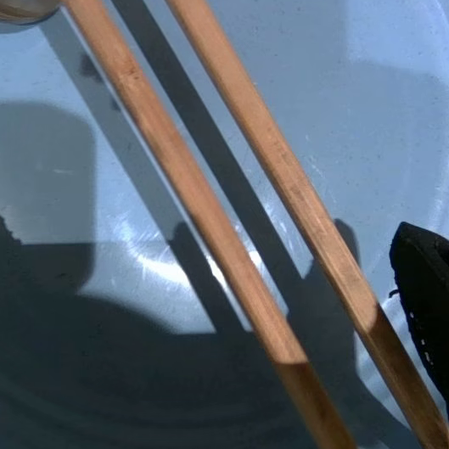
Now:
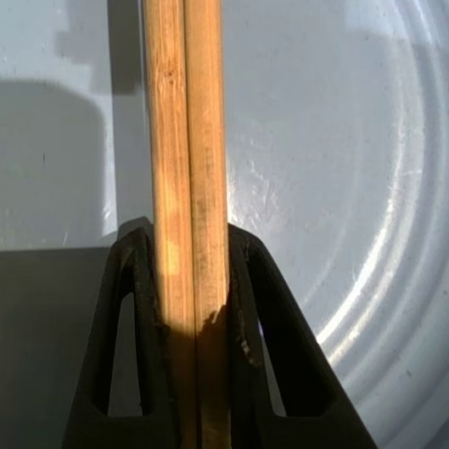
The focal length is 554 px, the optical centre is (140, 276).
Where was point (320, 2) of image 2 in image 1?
[378, 20]
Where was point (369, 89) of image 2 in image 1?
[420, 99]
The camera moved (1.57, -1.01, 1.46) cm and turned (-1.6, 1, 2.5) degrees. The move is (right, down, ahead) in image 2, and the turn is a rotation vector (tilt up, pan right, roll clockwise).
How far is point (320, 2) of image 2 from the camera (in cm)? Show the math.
In image 1: (378, 20)
Lens distortion: small
Without the rotation = (378, 20) rotated by (1.6, -1, -2.5) degrees = (358, -7)
Parallax in x = 358 - 320 = 38 px
Pixels from centre = 358 - 140 = 218 px
Depth = (focal length * move right - pixels from centre * move ahead) / parallax = (554 * 1.57 - 218 * 1.46) / 38 = (869.78 - 318.28) / 38 = 551.5 / 38 = 14.5 cm
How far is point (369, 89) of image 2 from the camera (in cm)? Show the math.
In image 1: (420, 99)
Lens distortion: small
Without the rotation = (420, 99) rotated by (1.6, -1, -2.5) degrees = (402, 71)
Parallax in x = 402 - 369 = 33 px
Pixels from centre = 402 - 140 = 262 px
Depth = (focal length * move right - pixels from centre * move ahead) / parallax = (554 * 1.57 - 262 * 1.46) / 33 = (869.78 - 382.52) / 33 = 487.26 / 33 = 14.8 cm
